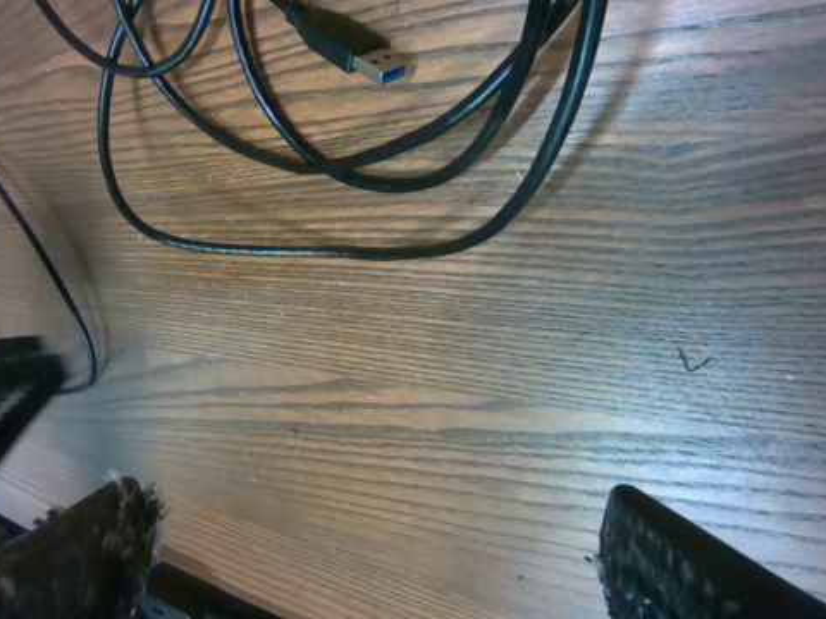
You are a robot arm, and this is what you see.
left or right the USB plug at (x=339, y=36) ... left
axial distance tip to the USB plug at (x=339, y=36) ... 0.135 metres
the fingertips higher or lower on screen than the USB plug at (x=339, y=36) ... lower
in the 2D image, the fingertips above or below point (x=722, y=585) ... above
